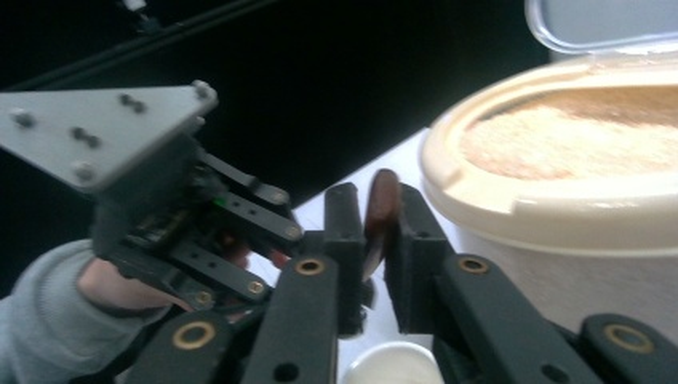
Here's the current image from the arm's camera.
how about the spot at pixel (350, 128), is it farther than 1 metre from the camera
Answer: yep
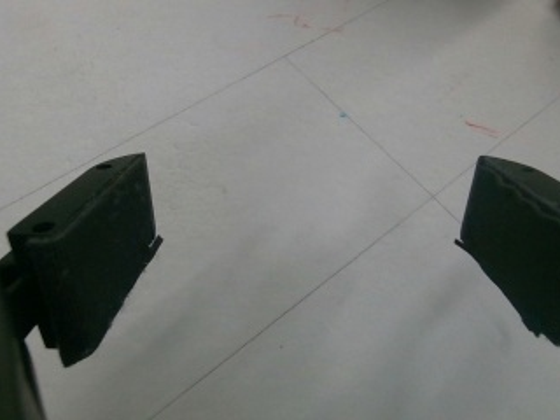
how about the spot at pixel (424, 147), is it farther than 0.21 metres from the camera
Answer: nope
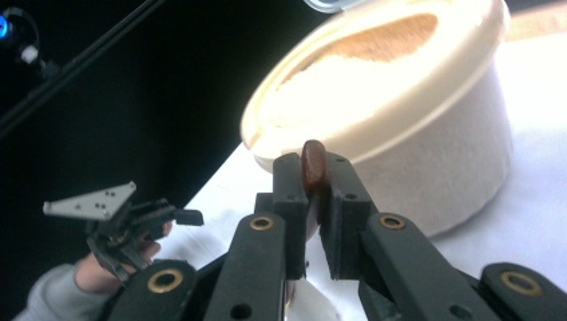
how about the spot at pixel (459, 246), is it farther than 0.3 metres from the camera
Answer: nope
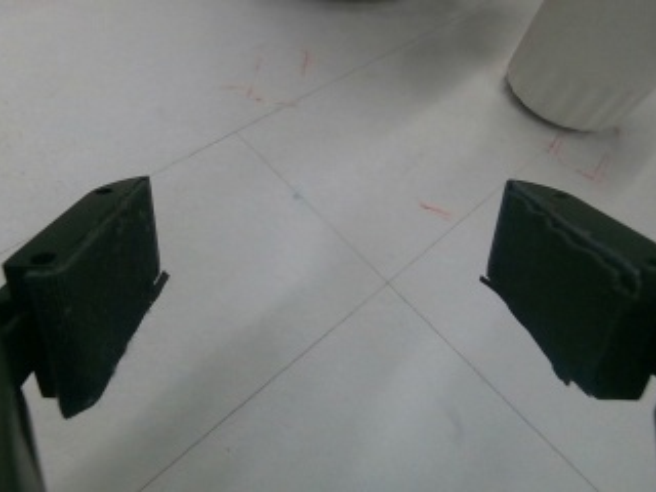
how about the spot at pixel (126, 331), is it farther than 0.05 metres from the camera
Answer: yep
